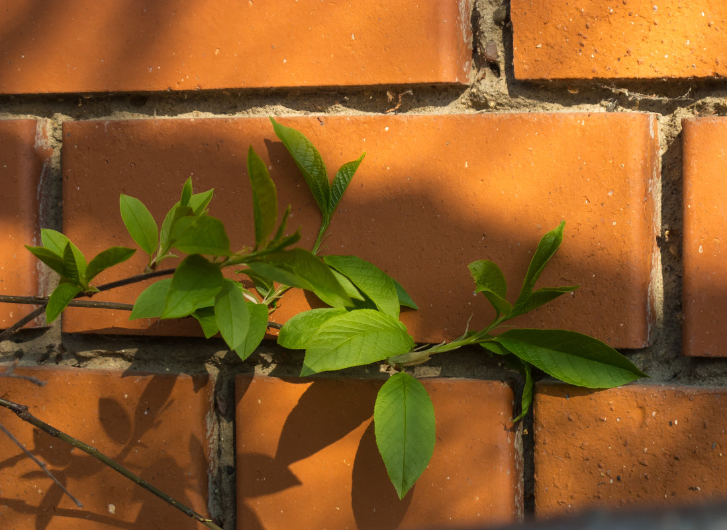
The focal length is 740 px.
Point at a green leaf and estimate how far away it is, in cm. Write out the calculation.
Location: (571, 357)
Edges: (495, 337), (646, 376)
Apparent size = sqrt((646 - 495)^2 + (376 - 337)^2) = 156 px
True size: about 6.3 cm
Distance from the camera = focal length * true size / apparent size = 740 * 6.3 / 156 = 29.9 cm
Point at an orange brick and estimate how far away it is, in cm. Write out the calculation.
Location: (402, 204)
Edges: (67, 183), (651, 222)
Apparent size = sqrt((651 - 67)^2 + (222 - 183)^2) = 585 px
True size: about 25.1 cm
Distance from the camera = focal length * true size / apparent size = 740 * 25.1 / 585 = 31.8 cm
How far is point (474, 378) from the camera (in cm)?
32.4
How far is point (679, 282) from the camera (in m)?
0.32
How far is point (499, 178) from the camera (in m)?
0.31
